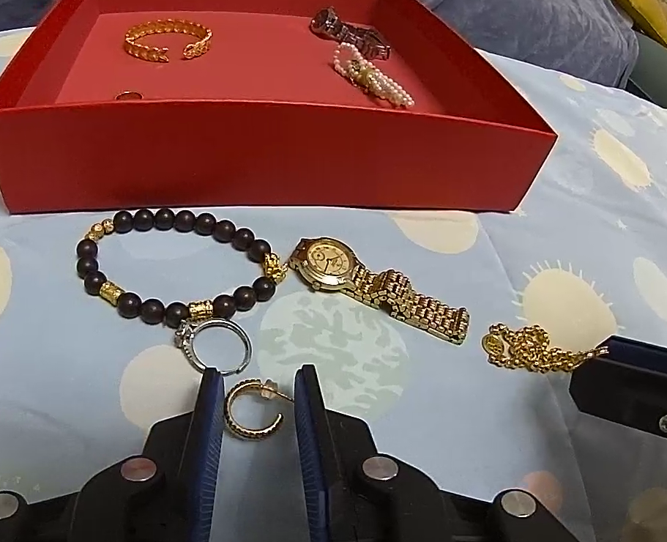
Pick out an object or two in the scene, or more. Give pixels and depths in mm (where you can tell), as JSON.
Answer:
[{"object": "gold watch", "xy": [373, 283], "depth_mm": 169}, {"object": "small ring", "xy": [129, 94]}, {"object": "dark bead bracelet", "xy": [180, 265]}, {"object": "silver ring", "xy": [218, 346]}, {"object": "small gold hoop earring", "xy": [252, 412]}, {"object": "pearl strand", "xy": [370, 75]}]

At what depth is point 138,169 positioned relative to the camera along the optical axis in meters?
0.152

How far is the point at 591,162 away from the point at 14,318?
0.351m

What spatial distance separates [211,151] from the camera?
0.508 ft

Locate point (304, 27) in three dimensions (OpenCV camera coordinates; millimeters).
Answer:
(-17, -193, 324)

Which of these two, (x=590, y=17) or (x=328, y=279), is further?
(x=590, y=17)

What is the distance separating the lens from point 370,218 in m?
0.194

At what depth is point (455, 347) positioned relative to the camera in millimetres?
163

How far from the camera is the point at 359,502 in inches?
2.90

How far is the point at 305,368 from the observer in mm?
122

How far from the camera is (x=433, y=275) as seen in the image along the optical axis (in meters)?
0.183

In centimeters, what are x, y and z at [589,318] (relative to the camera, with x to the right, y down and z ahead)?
(12.4, 2.2, 19.2)

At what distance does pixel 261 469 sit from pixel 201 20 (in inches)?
12.52

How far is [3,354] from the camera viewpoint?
0.115 metres

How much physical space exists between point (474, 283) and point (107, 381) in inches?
5.72

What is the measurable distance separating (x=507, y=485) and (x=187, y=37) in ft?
1.041

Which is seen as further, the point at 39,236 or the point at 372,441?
the point at 39,236
